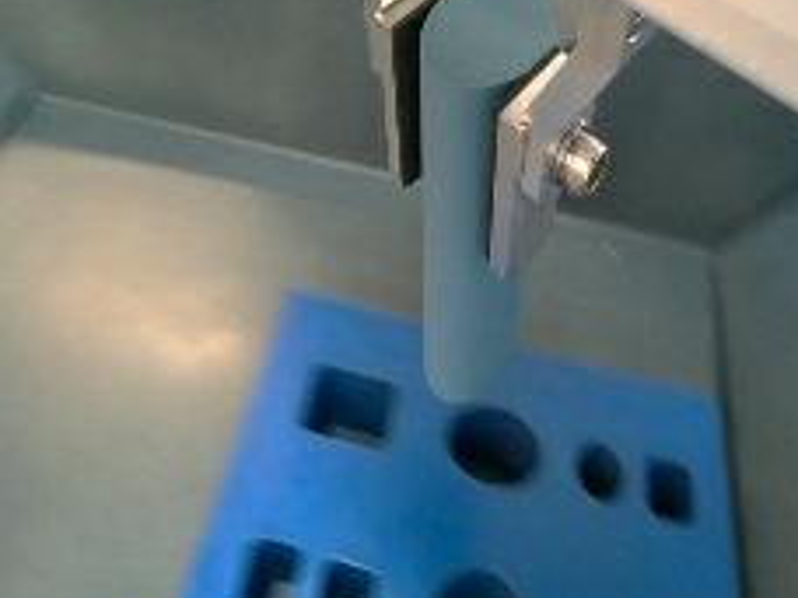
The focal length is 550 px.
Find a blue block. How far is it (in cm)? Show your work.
Position in the image: (582, 515)
Endpoints: (211, 526), (729, 526)
Span in pixels = 729 - 211 = 518 px
Physical span ≈ 23.2 cm
Distance = focal length · physical span / span in pixels = 550 · 23.2 / 518 = 24.6 cm
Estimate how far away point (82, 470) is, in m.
0.295
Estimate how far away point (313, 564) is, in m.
0.231
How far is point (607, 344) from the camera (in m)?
0.349
